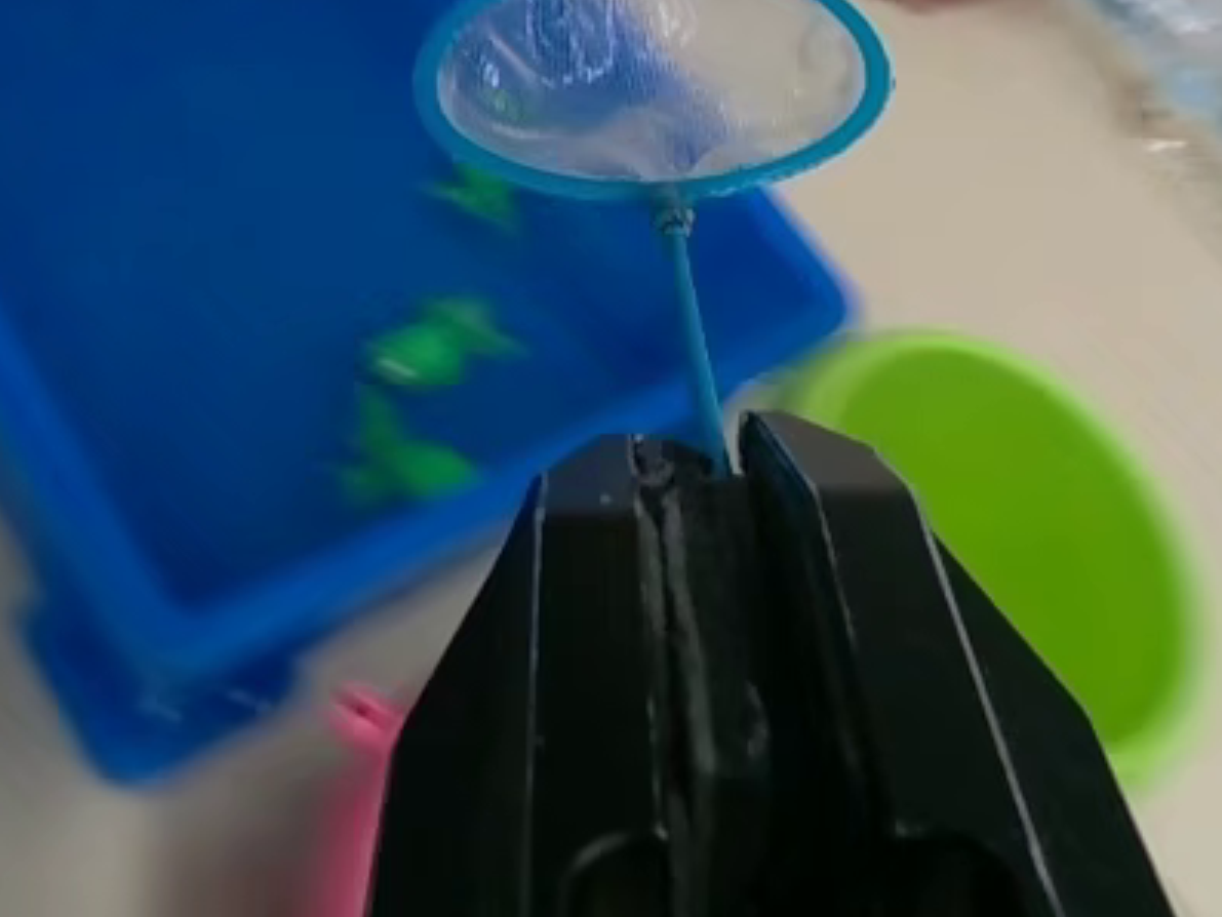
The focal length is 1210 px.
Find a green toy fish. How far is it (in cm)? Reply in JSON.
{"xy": [426, 355], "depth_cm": 30.6}
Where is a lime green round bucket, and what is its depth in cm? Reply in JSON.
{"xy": [940, 410], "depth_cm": 30.7}
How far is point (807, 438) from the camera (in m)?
0.08
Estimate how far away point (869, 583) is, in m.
0.07
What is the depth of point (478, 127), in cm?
19.6
